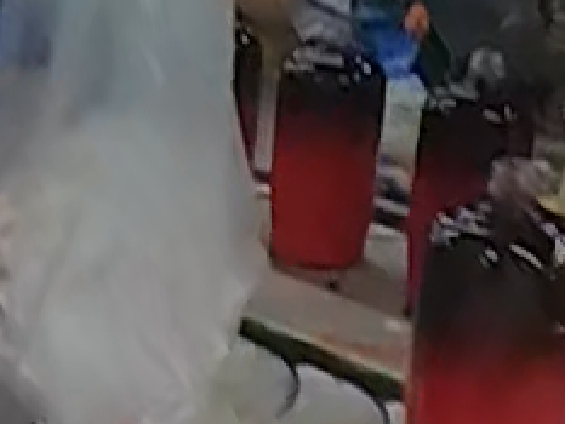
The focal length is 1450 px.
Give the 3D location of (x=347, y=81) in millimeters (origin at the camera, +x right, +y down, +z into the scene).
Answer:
(48, -96, 1061)

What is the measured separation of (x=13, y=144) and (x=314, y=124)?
577 millimetres

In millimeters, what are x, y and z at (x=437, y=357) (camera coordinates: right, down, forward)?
(72, 68, 671)

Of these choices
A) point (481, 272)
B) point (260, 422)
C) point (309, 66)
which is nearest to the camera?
point (481, 272)

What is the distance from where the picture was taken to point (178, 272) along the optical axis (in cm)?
52.4

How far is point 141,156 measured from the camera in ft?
1.728

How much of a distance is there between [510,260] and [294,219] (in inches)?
16.97

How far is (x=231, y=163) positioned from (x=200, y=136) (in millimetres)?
25

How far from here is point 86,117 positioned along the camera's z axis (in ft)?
1.697

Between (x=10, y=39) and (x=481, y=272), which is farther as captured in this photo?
(x=481, y=272)

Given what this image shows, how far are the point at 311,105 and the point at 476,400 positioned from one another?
434mm

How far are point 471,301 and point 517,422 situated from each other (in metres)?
0.067

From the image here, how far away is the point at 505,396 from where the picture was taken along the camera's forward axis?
2.221 ft

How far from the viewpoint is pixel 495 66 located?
3.238 feet

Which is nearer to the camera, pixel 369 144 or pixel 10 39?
pixel 10 39

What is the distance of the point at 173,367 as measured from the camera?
52.1 centimetres

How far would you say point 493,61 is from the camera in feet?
3.235

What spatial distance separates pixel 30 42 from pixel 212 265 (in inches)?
4.20

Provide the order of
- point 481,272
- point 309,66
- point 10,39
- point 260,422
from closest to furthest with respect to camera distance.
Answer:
point 10,39, point 481,272, point 260,422, point 309,66

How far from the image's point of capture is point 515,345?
671 millimetres

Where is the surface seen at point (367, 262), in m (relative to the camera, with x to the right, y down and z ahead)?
(0.067, 0.040, 1.139)

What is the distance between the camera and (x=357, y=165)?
1089 millimetres
